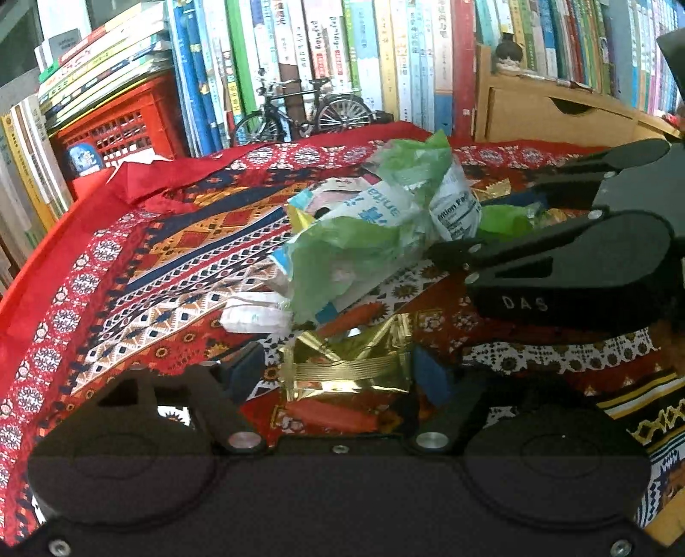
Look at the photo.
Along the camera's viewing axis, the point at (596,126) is 285 millimeters out.
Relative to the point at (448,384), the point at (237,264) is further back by 134 millimeters.
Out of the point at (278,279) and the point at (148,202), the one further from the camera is the point at (148,202).
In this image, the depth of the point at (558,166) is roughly 291 millimeters.
